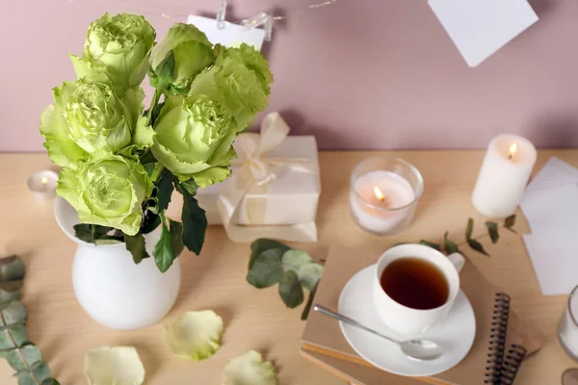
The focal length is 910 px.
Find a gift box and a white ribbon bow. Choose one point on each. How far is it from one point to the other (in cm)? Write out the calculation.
Gift box: pixel (268, 187), depth ≈ 108.6 cm
White ribbon bow: pixel (261, 177), depth ≈ 107.9 cm
Offset in the image plane ≈ 1.4 cm
Depth offset = 108.6 - 107.9 = 0.7 cm
Distance = sqrt(offset in the image plane^2 + depth offset^2) = sqrt(1.4^2 + 0.7^2) = 1.6 cm
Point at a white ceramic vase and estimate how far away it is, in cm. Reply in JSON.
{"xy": [118, 279], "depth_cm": 96.8}
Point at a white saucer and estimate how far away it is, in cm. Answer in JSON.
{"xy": [389, 352], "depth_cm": 98.2}
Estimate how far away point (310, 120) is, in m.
1.182
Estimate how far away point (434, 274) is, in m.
0.999
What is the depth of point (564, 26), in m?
1.099
